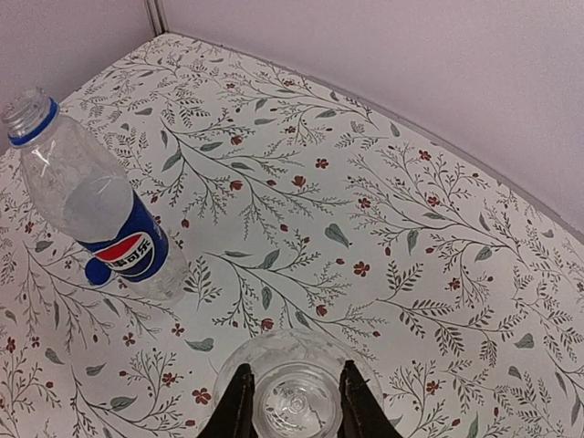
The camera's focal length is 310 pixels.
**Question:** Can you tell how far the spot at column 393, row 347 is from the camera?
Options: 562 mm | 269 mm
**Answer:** 269 mm

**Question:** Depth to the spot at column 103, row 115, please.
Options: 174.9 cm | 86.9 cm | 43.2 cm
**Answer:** 43.2 cm

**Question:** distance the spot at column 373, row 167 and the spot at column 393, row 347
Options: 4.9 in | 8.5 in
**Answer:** 8.5 in

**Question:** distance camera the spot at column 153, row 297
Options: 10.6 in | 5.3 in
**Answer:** 10.6 in

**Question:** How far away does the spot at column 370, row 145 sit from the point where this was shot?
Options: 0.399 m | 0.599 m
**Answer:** 0.399 m

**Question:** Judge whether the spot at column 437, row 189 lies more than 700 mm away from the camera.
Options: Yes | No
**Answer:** No

